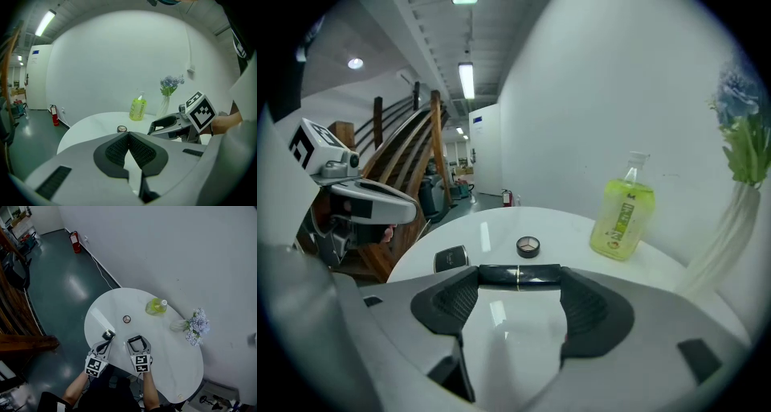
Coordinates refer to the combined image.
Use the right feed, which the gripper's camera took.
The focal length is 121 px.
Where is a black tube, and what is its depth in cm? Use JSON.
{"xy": [521, 275], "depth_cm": 7.5}
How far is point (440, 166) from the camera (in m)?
2.07
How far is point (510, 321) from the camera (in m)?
0.13
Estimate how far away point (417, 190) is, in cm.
136.6
